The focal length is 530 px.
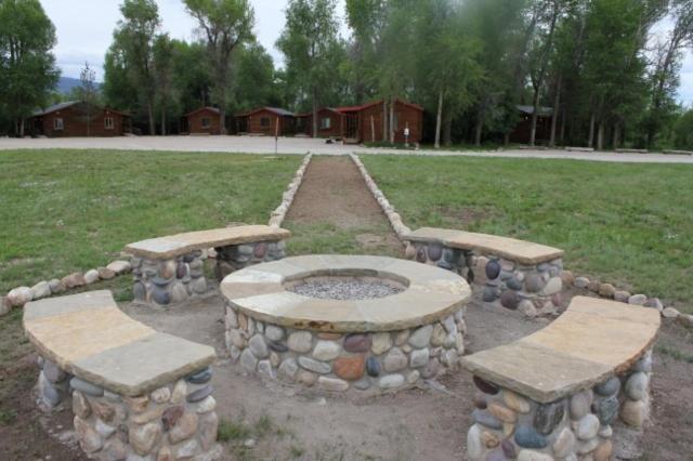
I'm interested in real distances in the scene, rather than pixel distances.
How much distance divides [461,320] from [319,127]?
3951 centimetres

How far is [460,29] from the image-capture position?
2611 centimetres

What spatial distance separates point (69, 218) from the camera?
792cm

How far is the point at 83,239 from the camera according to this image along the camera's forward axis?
6785 millimetres

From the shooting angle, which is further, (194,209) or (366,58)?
(366,58)

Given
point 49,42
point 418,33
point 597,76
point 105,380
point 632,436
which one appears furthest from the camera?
point 49,42

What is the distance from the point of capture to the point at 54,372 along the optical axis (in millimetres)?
3014

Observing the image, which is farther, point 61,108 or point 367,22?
point 61,108

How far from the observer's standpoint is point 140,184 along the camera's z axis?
1079 cm

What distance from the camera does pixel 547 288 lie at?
474 cm

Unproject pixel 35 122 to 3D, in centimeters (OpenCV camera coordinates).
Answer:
(-2233, -773, 3812)

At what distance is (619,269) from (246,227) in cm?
415

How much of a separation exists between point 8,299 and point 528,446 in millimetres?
4440

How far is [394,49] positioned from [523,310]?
73.7 ft

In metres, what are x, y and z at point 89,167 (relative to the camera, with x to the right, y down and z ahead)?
(-6.39, -1.57, 13.21)

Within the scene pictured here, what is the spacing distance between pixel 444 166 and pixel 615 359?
40.9ft

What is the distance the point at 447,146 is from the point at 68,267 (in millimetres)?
23718

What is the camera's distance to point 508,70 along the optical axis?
2942cm

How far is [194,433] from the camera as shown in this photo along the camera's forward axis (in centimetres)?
262

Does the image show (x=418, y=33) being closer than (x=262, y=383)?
No

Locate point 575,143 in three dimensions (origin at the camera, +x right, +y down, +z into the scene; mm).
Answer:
(15149, -5766, 35156)

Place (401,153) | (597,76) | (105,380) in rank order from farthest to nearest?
1. (597,76)
2. (401,153)
3. (105,380)

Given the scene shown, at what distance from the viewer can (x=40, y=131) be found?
125ft
